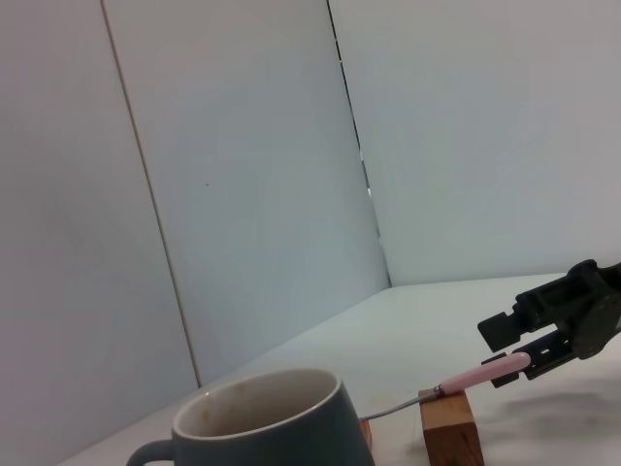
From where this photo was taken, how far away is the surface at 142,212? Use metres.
about 0.576 metres
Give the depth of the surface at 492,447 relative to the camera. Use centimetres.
about 35.0 centimetres
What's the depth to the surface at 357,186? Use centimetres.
about 85.4 centimetres
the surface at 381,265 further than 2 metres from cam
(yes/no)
no
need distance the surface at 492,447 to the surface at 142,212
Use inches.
about 15.0 inches
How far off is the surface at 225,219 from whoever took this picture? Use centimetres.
about 65.6 centimetres
